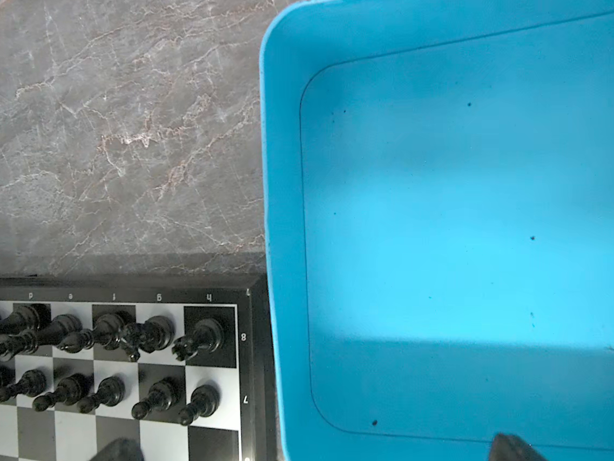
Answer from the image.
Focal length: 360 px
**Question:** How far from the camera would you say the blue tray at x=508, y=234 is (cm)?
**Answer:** about 17.2 centimetres

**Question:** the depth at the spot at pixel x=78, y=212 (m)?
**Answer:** about 0.245 metres

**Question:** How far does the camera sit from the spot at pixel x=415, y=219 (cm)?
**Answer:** about 18.4 centimetres

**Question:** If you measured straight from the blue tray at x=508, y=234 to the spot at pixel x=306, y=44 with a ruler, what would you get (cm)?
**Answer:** about 12.7 centimetres

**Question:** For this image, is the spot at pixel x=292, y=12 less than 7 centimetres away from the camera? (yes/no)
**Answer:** no

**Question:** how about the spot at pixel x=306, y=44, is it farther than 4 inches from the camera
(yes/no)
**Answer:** yes

